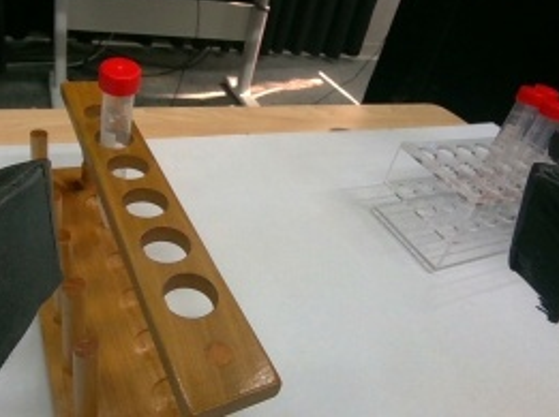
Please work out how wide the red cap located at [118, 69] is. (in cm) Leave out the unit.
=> 2.0
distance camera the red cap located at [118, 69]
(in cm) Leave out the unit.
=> 23.8
